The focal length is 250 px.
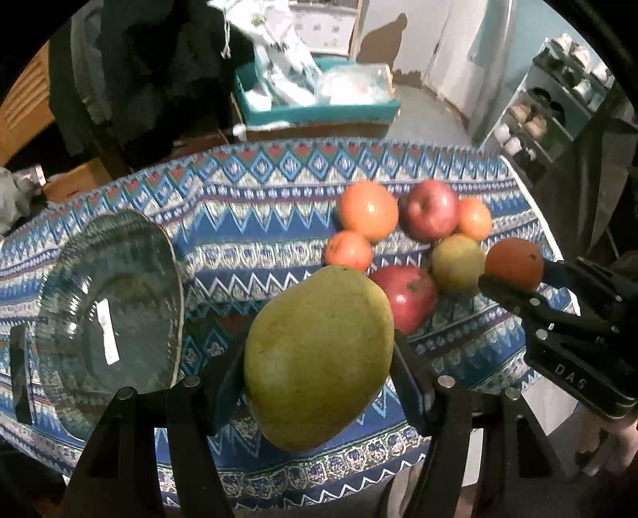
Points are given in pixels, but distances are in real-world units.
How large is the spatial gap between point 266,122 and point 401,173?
0.28 m

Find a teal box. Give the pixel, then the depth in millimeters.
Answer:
(319, 108), 411 millimeters

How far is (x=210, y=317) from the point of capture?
0.627 feet

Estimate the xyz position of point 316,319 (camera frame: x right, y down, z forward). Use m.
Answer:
(0.000, 0.018, 0.085)

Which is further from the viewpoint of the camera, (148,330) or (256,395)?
(148,330)

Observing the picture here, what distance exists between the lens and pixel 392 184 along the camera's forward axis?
0.32 meters

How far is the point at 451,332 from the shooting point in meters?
0.24

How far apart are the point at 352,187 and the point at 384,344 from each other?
0.19 m

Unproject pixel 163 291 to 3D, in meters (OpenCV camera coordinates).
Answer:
(-0.157, 0.023, 0.214)

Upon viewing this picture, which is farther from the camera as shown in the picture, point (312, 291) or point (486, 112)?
point (486, 112)

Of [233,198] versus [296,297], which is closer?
[296,297]

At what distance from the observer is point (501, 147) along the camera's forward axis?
2.839ft

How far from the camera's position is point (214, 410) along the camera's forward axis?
6.3 centimetres

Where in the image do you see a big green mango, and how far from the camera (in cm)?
(315, 379), 7.5 cm

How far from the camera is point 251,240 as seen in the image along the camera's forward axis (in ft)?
0.79

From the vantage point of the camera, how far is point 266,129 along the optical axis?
16.39 inches

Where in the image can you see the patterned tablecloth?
(259, 207)

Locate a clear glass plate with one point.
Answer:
(108, 315)

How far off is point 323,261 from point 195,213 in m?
0.15

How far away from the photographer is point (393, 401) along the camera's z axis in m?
0.20

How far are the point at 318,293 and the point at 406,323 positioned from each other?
0.452 feet
